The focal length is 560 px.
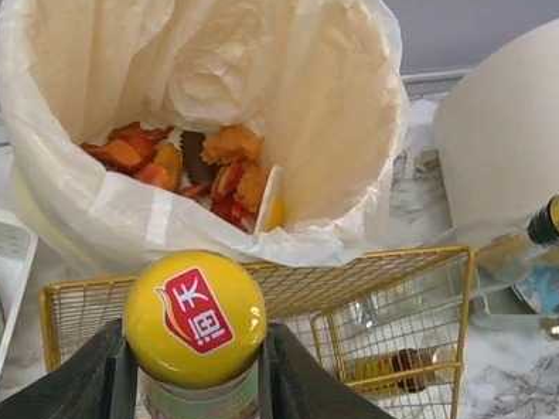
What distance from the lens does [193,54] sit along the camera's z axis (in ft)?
1.56

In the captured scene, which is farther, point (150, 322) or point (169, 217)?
point (169, 217)

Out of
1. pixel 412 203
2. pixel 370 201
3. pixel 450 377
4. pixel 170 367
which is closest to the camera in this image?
pixel 170 367

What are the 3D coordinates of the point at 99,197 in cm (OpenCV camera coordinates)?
(-8.9, -0.6, 27.1)

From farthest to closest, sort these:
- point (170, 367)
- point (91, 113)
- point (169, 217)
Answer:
point (91, 113) > point (169, 217) > point (170, 367)

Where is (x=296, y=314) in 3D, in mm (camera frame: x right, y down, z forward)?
(16, 103, 539)

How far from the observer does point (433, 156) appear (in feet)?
2.18

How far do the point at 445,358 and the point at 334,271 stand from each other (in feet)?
0.45

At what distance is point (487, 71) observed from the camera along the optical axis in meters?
0.54

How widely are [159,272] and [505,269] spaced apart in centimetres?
34.9

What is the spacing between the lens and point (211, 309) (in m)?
0.12

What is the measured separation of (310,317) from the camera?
553mm

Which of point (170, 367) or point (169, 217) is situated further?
point (169, 217)

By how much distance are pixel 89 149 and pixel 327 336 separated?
295mm

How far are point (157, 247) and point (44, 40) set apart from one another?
0.17m

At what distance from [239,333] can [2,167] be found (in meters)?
0.47

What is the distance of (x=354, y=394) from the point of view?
0.09 metres

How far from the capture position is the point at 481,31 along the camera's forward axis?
2.241 ft

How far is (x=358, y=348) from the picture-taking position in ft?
1.84

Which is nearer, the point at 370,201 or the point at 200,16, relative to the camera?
the point at 370,201

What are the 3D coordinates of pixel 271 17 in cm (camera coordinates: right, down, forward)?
(-0.7, -14.1, 42.6)

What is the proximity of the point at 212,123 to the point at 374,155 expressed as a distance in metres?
0.22

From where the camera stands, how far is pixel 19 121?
27.4cm
